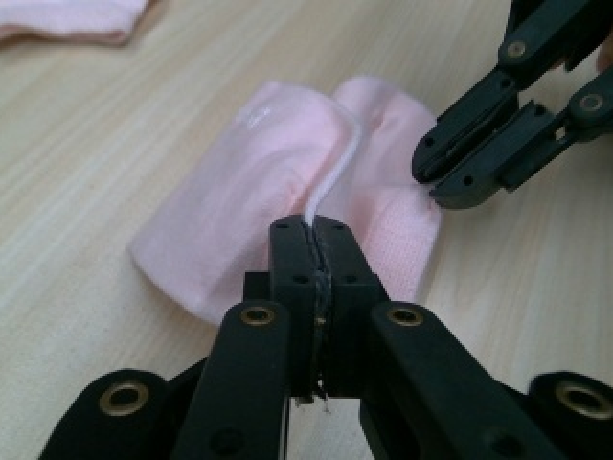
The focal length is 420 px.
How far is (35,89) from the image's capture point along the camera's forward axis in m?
0.160

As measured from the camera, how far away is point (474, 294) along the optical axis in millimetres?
158

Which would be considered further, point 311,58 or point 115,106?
point 311,58

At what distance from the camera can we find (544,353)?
0.152m

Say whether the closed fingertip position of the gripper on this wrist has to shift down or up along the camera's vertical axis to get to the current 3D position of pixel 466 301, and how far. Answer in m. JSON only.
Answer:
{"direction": "down", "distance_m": 0.018}

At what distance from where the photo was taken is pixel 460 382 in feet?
0.187

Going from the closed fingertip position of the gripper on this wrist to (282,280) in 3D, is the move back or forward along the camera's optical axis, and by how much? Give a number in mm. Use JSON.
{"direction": "back", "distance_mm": 38}

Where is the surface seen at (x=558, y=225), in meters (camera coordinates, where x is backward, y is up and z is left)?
(-0.184, 0.002, -0.106)

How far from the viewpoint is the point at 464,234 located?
0.171 m

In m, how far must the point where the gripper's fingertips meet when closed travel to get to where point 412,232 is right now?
0.035

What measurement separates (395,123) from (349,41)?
7.8cm

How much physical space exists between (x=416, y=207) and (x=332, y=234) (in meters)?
0.051

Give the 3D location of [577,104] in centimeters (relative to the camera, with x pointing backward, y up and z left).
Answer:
(-12.3, 3.5, -7.6)

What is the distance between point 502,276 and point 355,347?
0.109 meters

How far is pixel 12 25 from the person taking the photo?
163 millimetres

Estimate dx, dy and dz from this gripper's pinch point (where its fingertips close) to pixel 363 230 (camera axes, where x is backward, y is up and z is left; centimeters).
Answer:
(-1.7, 0.7, -1.8)

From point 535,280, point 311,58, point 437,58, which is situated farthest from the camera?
point 437,58

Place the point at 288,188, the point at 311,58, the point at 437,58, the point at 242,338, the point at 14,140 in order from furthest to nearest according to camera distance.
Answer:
the point at 437,58, the point at 311,58, the point at 14,140, the point at 288,188, the point at 242,338

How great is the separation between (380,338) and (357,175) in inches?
3.38

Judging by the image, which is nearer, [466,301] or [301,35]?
[466,301]

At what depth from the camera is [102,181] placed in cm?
14.7

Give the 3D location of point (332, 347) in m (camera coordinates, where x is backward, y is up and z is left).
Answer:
(-0.077, -0.022, -0.005)

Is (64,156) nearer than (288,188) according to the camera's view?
No

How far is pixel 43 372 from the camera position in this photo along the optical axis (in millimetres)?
113

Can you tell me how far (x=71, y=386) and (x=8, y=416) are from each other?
0.017 metres

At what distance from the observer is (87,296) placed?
0.126 metres
